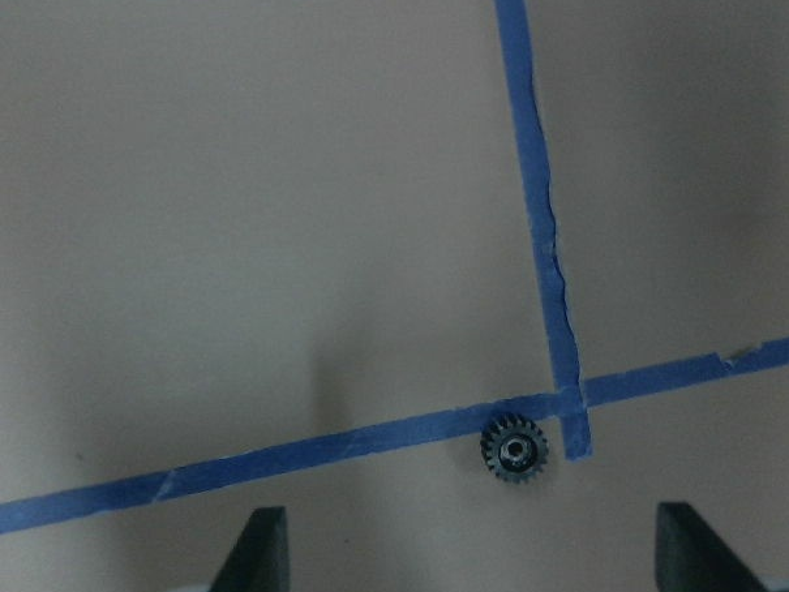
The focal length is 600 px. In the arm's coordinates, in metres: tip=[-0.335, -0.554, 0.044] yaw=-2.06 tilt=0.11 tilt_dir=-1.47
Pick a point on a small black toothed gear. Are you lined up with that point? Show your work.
Small black toothed gear: at (514, 445)
Going straight down, the gripper lands at: (445, 460)
Gap right in the picture: about 0.023 m
Gap up in the picture: about 0.006 m
Picture right, in the arm's axes = (cos(yaw), sin(yaw)) = (cos(-2.06), sin(-2.06)) = (-0.470, -0.883)
Picture up, in the arm's axes = (-sin(yaw), cos(yaw)) = (0.883, -0.470)
Move = gap right * picture right + gap up * picture up = 0.023 * (-0.470, -0.883) + 0.006 * (0.883, -0.470) = (-0.006, -0.023) m
New position = tip + move = (-0.335, -0.554) + (-0.006, -0.023) = (-0.341, -0.577) m
Distance to move = sqrt((-0.006)^2 + (-0.023)^2) = 0.024 m
Lined up (within 0.02 m)? 0.024 >= 0.02, so no
